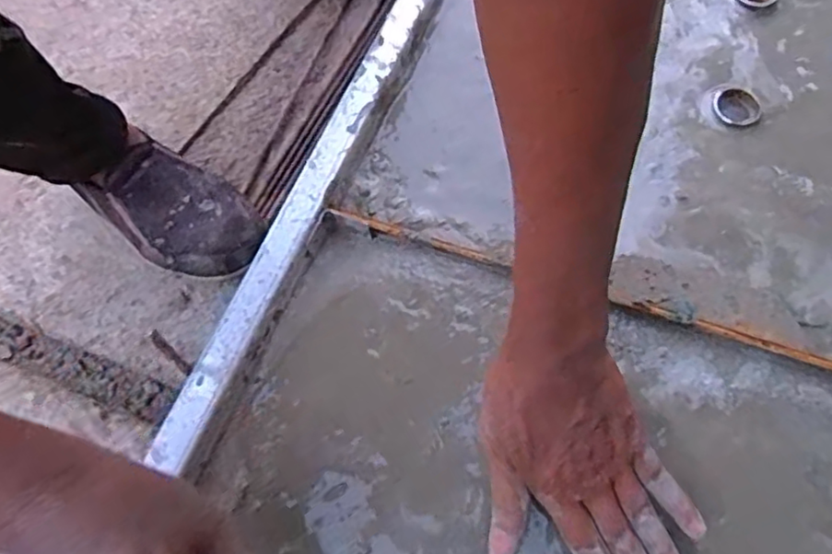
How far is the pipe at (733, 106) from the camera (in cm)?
56.1
